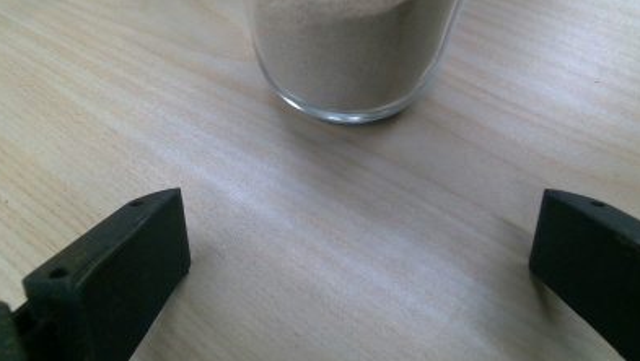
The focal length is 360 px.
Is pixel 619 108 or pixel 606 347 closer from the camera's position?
pixel 606 347

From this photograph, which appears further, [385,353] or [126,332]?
[385,353]

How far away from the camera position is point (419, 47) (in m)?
0.12

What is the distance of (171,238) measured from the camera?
0.285ft

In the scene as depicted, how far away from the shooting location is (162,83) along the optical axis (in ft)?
0.55

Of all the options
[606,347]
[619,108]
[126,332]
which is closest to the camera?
[126,332]

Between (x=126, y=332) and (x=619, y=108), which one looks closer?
(x=126, y=332)

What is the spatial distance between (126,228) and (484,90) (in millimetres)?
154

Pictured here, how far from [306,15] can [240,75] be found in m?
0.08

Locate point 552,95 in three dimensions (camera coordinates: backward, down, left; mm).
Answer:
(-158, -39, -106)

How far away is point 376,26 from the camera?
0.10m

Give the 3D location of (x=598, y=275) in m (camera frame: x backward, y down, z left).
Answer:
(-0.073, 0.020, -0.059)

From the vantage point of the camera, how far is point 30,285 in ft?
0.19

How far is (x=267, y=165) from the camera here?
0.481 ft

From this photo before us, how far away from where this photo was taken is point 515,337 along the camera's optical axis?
114 mm

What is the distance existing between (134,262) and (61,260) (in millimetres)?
13

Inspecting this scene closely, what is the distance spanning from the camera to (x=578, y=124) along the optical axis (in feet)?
0.49

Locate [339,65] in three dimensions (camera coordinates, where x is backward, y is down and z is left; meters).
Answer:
(-0.116, -0.038, -0.007)

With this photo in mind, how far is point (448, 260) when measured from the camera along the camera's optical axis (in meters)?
0.13

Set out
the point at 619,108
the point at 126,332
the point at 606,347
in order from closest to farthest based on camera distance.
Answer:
the point at 126,332, the point at 606,347, the point at 619,108

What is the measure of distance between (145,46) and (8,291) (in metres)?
0.12

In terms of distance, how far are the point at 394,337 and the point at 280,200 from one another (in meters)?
0.06

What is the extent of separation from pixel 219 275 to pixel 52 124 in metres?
0.11
